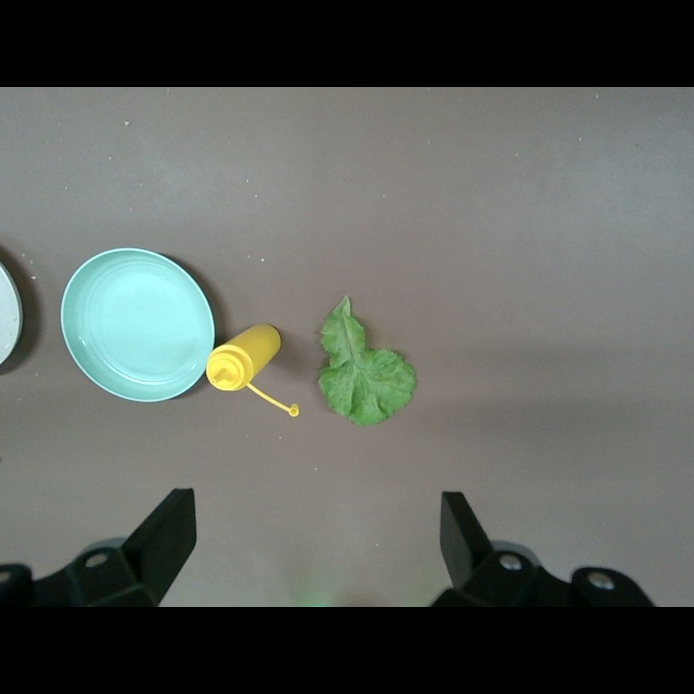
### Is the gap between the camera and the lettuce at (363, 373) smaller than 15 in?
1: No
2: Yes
1

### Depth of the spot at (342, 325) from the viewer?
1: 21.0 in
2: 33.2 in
1

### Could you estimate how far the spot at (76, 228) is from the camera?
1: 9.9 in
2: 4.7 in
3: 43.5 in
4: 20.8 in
4

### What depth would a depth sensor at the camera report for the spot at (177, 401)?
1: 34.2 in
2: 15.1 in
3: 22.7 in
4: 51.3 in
3

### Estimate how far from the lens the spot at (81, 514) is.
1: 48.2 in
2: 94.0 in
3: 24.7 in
3

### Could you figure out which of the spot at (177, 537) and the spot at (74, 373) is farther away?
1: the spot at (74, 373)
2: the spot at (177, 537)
1

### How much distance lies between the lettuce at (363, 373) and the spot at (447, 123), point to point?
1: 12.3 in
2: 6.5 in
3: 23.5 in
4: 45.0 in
1

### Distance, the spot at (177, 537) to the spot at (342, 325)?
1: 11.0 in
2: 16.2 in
2

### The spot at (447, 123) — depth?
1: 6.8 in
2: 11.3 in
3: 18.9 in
3

